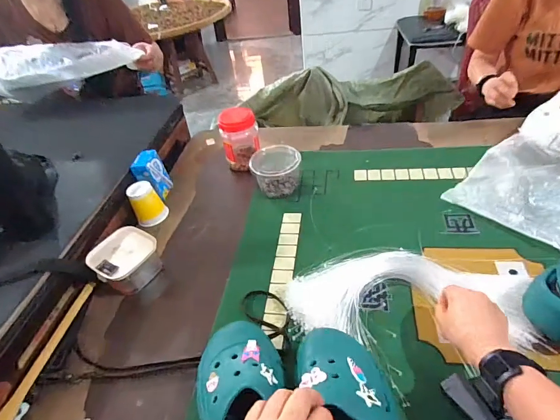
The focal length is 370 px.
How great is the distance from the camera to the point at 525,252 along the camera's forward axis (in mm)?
640

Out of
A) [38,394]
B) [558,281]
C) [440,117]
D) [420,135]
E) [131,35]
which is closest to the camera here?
[558,281]

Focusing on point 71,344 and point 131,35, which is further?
point 131,35

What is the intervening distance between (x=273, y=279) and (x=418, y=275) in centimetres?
24.9

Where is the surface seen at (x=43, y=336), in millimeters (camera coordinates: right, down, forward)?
(-389, 207, 604)

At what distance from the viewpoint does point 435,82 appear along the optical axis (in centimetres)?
128.0

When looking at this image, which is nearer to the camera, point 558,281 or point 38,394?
point 558,281

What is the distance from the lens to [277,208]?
80.8 centimetres

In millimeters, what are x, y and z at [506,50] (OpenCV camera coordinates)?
(637, -447, 1033)

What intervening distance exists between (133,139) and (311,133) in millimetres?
740

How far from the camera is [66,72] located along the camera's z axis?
1.018 metres

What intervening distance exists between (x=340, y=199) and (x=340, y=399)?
48.5cm

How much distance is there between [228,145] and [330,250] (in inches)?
15.18

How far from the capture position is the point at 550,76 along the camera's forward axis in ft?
3.143

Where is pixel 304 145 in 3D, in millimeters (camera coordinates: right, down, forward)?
(67, -179, 1014)

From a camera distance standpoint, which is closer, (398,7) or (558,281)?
(558,281)

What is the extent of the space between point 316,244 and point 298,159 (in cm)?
20.0

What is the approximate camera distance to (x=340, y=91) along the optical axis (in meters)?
1.288

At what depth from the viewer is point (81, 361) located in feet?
1.951

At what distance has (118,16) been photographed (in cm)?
116.7

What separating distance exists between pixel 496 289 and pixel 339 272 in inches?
9.61

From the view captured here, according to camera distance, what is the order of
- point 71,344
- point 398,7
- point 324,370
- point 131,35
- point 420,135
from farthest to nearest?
point 398,7 > point 131,35 > point 420,135 > point 71,344 > point 324,370

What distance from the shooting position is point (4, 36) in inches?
46.94
